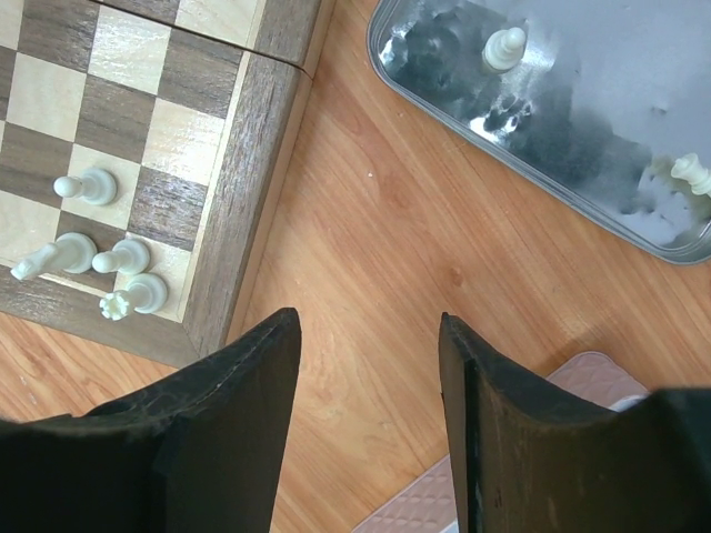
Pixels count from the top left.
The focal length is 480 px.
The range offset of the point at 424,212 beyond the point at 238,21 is 3.0 cm.
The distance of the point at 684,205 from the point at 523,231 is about 7.4 cm.
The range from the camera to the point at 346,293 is 23.5 cm.
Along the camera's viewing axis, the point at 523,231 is 22.1 cm out.
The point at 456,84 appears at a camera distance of 20.6 cm.
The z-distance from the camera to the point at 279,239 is 23.4 cm.
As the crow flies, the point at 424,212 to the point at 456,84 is 5.8 cm.
